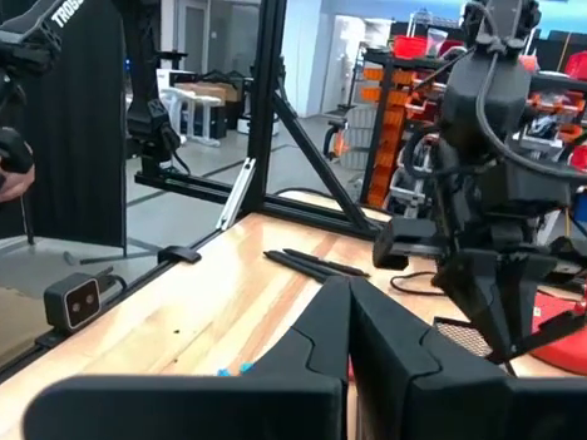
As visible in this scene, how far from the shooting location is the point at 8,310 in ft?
2.144

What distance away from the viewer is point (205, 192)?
2.771ft

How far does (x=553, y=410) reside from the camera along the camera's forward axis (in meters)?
0.034

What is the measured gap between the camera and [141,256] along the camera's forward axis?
223.0cm

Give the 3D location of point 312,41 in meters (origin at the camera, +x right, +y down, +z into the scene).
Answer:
(0.233, -2.104, 4.768)

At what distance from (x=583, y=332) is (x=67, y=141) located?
2.196 m

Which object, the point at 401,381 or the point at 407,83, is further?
the point at 407,83

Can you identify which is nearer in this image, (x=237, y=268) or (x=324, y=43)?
(x=237, y=268)

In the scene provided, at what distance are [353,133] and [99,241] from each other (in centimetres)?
172.3

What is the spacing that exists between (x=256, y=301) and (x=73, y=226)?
2.019 m

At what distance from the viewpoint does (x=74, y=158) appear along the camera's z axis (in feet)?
6.731

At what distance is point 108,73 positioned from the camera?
1.880 m

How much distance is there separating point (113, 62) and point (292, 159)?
2127 millimetres

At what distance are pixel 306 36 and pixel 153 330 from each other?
191.91 inches

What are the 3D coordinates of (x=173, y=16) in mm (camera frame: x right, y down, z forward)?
(-1423, -2420, 4839)

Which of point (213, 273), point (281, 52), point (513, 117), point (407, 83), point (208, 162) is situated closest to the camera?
point (513, 117)

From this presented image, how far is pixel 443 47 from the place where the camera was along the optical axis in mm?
2043

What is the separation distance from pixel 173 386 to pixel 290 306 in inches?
19.67

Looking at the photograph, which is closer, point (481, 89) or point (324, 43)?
point (481, 89)

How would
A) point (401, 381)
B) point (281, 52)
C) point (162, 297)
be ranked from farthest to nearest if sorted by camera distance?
point (281, 52)
point (162, 297)
point (401, 381)

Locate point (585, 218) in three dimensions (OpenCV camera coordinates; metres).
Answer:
(2.088, -0.009, 2.805)

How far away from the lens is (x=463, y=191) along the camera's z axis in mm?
329

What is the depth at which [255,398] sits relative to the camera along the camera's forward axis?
34mm
